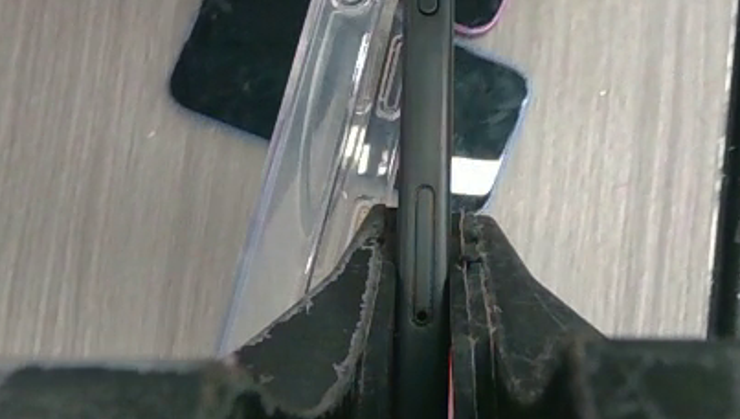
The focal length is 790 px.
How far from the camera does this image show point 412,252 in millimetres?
111

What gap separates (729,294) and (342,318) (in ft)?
0.983

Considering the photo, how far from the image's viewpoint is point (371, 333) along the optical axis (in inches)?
3.56

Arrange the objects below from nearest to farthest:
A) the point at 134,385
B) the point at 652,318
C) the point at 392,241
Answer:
the point at 134,385 < the point at 392,241 < the point at 652,318

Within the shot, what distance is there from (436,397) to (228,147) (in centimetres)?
25.9

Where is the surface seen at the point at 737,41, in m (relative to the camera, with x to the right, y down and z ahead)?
(0.170, -0.077, 0.346)

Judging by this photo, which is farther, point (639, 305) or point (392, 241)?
point (639, 305)

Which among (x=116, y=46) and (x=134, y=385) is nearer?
(x=134, y=385)

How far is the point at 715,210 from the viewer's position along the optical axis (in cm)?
34.3

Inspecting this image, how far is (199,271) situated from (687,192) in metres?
0.216

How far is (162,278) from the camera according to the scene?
35.1 centimetres

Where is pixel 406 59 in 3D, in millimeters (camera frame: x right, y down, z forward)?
(6, -22, 117)

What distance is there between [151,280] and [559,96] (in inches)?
7.61

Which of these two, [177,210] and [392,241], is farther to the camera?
[177,210]

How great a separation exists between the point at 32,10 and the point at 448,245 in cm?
30.2

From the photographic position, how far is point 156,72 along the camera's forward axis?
1.156 feet

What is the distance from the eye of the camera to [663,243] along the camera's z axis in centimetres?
34.4

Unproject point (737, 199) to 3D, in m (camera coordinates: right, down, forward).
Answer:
(0.166, -0.004, 0.344)

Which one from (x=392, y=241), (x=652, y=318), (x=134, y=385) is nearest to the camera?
(x=134, y=385)

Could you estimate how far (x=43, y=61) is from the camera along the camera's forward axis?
35.4cm

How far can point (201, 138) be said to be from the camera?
0.351 meters

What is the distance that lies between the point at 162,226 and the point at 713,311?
0.243 metres

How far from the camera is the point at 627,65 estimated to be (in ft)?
1.130
